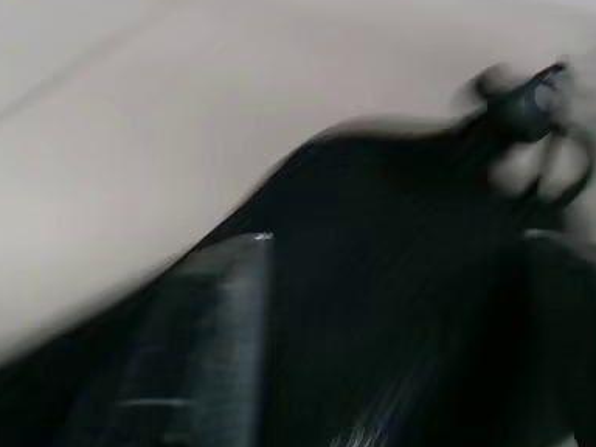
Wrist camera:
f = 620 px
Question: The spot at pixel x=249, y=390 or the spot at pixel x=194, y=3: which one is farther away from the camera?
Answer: The spot at pixel x=194, y=3.

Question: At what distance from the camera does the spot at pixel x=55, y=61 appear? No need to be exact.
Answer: 24 cm.

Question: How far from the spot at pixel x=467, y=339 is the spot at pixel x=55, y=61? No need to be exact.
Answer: 20 cm.

